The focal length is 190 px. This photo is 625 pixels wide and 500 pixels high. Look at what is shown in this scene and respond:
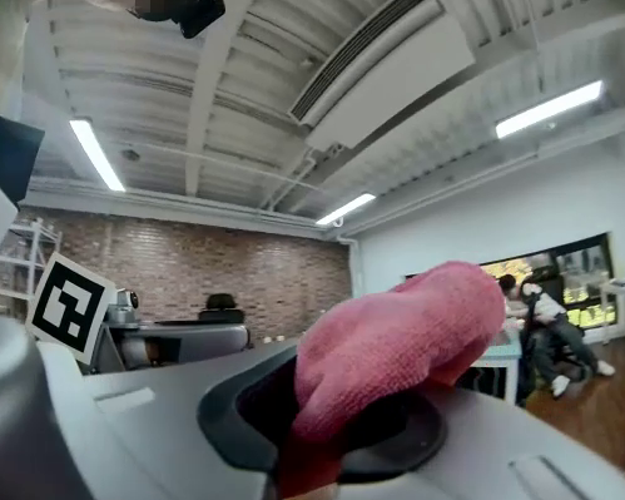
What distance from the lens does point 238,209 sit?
9.409 feet

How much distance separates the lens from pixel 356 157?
2.017 meters

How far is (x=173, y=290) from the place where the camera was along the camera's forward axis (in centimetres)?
246.7

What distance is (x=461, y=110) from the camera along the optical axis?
137.4cm

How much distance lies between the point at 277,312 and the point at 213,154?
2.685 metres

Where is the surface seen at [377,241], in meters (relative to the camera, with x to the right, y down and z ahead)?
(1.376, -0.185, 3.835)

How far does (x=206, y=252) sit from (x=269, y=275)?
115.8cm

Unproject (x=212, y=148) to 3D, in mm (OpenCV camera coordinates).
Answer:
(-1250, -1236, 2027)

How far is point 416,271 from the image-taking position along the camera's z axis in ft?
10.146

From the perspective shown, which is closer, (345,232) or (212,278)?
(212,278)

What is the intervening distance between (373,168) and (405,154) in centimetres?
50.4

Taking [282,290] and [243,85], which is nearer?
[243,85]

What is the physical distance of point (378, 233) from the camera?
12.510 ft

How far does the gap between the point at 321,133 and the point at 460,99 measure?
1.496 m

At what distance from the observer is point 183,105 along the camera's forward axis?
1.368 m

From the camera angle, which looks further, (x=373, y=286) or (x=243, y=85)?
(x=373, y=286)

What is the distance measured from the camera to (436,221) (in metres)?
2.823

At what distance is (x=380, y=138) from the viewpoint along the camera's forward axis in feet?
5.570

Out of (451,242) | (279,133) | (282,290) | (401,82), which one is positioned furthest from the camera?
(282,290)

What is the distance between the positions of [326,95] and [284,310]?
3214mm

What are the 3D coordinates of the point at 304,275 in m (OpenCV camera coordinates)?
(-0.154, 0.505, 3.786)

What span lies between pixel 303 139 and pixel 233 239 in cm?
202.4

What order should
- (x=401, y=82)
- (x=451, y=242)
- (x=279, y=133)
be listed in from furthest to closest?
(x=451, y=242)
(x=279, y=133)
(x=401, y=82)
